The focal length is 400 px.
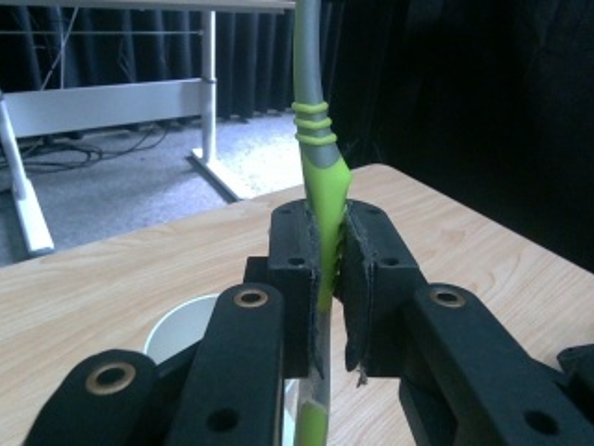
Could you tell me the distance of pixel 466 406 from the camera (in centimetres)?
5.4

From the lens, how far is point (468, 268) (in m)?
0.435

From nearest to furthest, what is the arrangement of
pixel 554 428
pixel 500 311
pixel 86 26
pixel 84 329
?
pixel 554 428, pixel 84 329, pixel 500 311, pixel 86 26

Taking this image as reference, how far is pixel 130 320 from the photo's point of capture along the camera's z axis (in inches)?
12.63

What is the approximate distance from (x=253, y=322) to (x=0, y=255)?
1.482 m

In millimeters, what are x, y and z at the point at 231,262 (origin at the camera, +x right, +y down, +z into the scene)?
(-65, 39, 396)

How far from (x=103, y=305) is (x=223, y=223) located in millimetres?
158

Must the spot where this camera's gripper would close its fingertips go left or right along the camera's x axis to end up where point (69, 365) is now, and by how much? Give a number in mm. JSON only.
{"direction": "left", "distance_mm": 169}

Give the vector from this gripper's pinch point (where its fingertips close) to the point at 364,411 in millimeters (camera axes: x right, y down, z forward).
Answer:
(40, 123, 166)

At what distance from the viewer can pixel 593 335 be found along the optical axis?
373mm

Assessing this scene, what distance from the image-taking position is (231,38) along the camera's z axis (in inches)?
83.22

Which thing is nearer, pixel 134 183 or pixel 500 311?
pixel 500 311

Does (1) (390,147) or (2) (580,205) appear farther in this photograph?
(1) (390,147)

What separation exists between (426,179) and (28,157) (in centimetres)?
167.4

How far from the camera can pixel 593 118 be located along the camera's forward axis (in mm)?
1056

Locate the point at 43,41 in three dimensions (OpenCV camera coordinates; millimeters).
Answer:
(-974, -696, 1515)

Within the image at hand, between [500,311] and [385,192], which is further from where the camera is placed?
[385,192]

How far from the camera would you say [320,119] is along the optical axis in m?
0.093

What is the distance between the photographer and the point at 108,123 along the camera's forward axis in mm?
1520

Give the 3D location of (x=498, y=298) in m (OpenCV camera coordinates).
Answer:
(0.197, 0.074, 0.398)

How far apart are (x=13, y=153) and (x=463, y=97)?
150.5 centimetres

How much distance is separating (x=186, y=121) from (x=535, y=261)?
2121 millimetres

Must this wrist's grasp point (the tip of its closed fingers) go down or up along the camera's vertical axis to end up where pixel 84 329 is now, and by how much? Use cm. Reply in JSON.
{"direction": "down", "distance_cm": 7.5}

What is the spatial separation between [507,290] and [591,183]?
2.979 feet

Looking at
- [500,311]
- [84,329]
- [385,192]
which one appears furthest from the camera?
[385,192]

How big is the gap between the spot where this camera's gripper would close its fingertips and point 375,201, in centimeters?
43.3

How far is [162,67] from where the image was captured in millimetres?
1813
